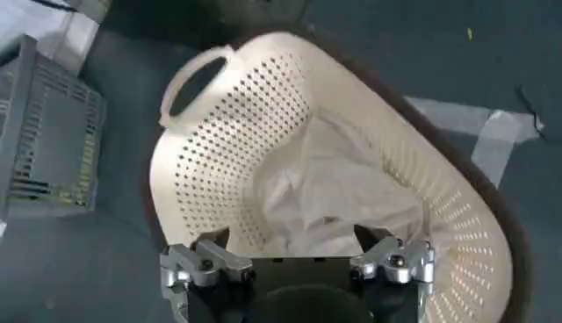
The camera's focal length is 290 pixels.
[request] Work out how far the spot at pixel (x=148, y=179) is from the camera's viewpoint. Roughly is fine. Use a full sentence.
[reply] The camera is separated from the spot at pixel (x=148, y=179) by 37 cm.
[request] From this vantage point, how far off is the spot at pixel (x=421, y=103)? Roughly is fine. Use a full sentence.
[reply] The spot at pixel (x=421, y=103) appears at a camera distance of 45 cm.
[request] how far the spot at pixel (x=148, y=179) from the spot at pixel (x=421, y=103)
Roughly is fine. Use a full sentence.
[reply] The spot at pixel (x=421, y=103) lies at a distance from the spot at pixel (x=148, y=179) of about 41 cm.
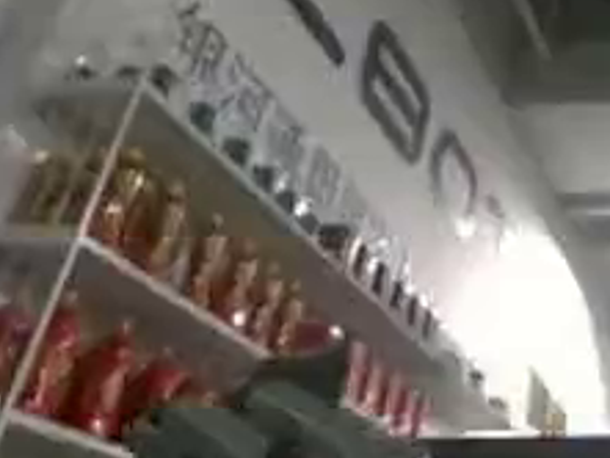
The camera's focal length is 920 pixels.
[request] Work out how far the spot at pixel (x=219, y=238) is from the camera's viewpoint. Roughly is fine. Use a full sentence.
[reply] The camera is separated from the spot at pixel (x=219, y=238) by 227 cm.
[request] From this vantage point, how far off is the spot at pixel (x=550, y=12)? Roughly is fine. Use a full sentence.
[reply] The spot at pixel (x=550, y=12) appears at a camera distance of 515 cm.
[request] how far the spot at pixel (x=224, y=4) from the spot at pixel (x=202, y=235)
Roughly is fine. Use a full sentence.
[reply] The spot at pixel (x=202, y=235) lies at a distance from the spot at pixel (x=224, y=4) of about 93 cm.
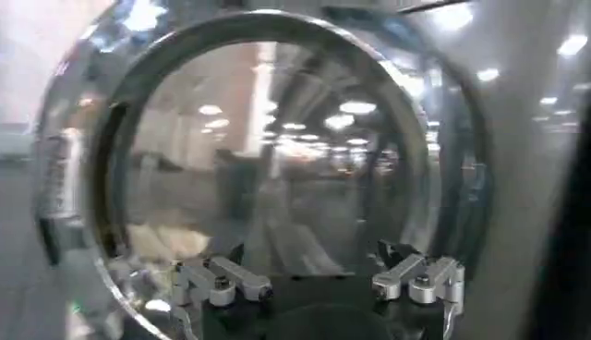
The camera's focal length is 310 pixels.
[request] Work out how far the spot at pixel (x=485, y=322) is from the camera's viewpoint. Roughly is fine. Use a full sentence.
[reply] The camera is separated from the spot at pixel (x=485, y=322) by 43 cm.
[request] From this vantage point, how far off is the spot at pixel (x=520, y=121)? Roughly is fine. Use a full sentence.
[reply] The spot at pixel (x=520, y=121) appears at a camera distance of 40 cm.
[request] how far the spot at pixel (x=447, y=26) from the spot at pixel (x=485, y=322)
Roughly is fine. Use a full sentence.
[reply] The spot at pixel (x=485, y=322) lies at a distance from the spot at pixel (x=447, y=26) of about 44 cm.
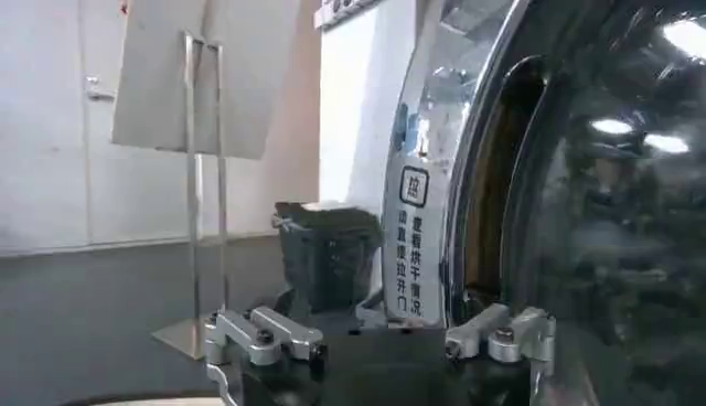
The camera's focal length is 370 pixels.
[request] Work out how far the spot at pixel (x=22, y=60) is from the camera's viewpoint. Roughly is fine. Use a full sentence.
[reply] The camera is separated from the spot at pixel (x=22, y=60) by 238 cm.
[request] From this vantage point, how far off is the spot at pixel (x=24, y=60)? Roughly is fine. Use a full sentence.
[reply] The spot at pixel (x=24, y=60) appears at a camera distance of 238 cm.
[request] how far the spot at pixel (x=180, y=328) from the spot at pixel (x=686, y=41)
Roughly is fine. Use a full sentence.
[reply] The spot at pixel (x=686, y=41) lies at a distance from the spot at pixel (x=180, y=328) of about 148 cm.
